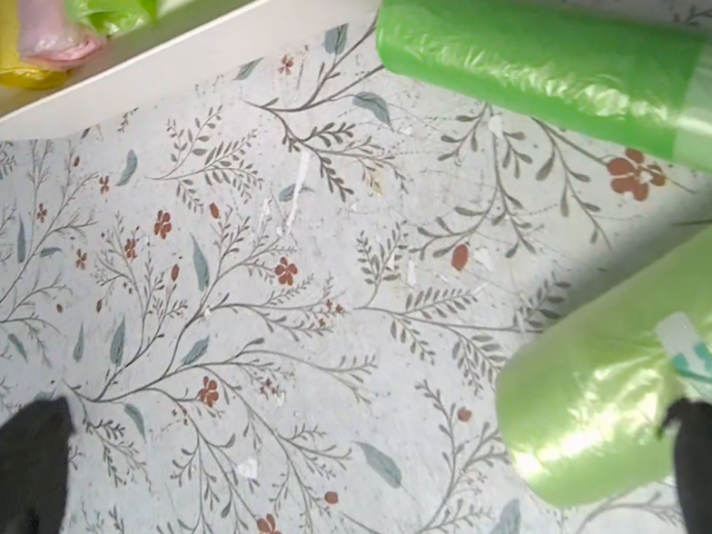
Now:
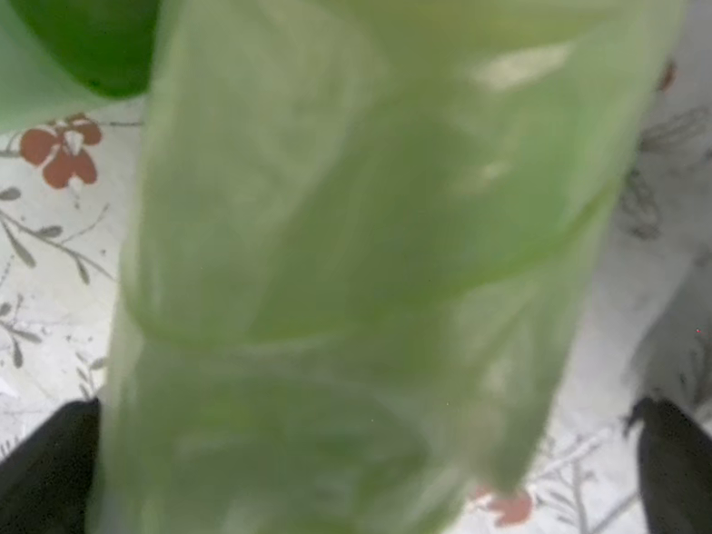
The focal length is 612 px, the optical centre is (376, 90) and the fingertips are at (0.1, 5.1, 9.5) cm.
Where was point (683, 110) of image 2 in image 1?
out of view
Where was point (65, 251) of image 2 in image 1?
[593, 221]
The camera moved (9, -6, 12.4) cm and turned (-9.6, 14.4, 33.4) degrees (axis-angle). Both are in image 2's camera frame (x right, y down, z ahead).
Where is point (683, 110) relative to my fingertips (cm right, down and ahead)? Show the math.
In image 1: out of view, so can't triangulate
Depth by eye ≈ 8.5 cm
Right of the camera = (x - centre x) × depth / focal length = (683 - 376) × 8.5 / 612 = 4.3 cm
Down from the camera = (y - centre y) × depth / focal length = (110 - 90) × 8.5 / 612 = 0.3 cm
Offset = (right, down, depth) - fingertips = (4.3, 0.3, 8.5) - (0.1, 5.1, 9.5) = (4.2, -4.8, -1.0) cm
Is that point where the fingertips would close? no
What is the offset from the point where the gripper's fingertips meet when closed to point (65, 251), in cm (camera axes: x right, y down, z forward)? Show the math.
In image 1: (593, 221)
Lens distortion: small
Corrected for the turn = (593, 221) rotated by (9.6, -14.4, -33.4) degrees = (443, 28)
Disparity in x = 443 - 65 = 378 px
Pixels from centre = 443 - 376 = 67 px
Depth = (focal length × move right - pixels from centre × move ahead) / disparity = (612 × 9 - 67 × 12.4) / 378 = (5508 - 830.8) / 378 = 4677.2 / 378 = 12.4 cm
Right of the camera ≈ -6.3 cm
Down from the camera ≈ 3.0 cm
Offset = (right, down, depth) - fingertips = (-6.3, 3.0, 12.4) - (0.1, 5.1, 9.5) = (-6.4, -2.1, 2.9) cm
Is that point where the fingertips would close? no
